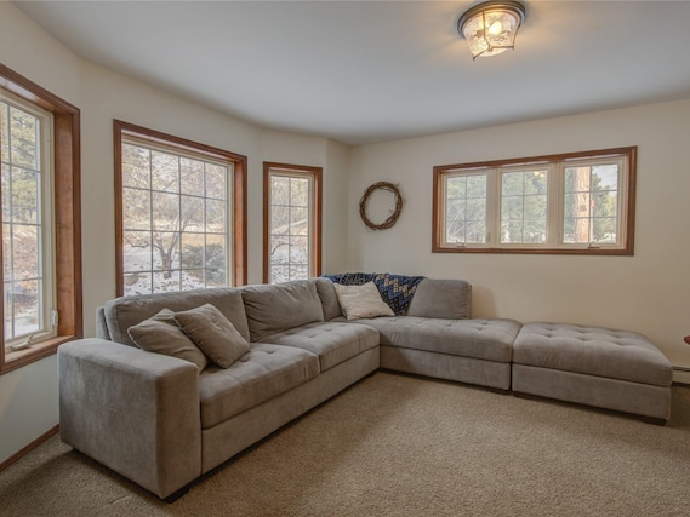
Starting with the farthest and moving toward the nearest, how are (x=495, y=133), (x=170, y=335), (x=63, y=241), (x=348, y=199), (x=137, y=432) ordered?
(x=348, y=199), (x=495, y=133), (x=63, y=241), (x=170, y=335), (x=137, y=432)

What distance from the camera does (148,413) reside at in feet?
5.33

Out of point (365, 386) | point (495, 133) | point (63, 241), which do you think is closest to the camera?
point (63, 241)

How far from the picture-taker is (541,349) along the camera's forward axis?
2.62 m

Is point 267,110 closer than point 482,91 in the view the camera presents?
No

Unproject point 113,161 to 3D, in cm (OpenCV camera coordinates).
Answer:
(-165, -69, 266)

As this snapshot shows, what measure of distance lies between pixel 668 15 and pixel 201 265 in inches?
144

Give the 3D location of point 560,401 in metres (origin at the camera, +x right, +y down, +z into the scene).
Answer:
(1.61, 1.07, 2.64)

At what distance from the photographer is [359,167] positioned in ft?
14.7

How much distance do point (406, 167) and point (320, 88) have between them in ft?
5.36

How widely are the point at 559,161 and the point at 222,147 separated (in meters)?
3.20

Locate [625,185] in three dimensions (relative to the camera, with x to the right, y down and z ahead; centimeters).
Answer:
(249, -65, 312)

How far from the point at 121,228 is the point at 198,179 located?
88cm

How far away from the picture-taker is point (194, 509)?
1604mm

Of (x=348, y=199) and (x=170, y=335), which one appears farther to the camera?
(x=348, y=199)

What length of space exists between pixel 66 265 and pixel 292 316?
1.58m

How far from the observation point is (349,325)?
10.4ft

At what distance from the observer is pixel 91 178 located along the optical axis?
2529 millimetres

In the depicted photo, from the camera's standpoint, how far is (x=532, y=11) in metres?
1.82

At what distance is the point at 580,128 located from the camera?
3243 millimetres

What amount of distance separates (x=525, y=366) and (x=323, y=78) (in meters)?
2.62

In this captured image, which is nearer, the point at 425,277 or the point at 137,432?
the point at 137,432

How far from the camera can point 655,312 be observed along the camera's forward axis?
2.97m
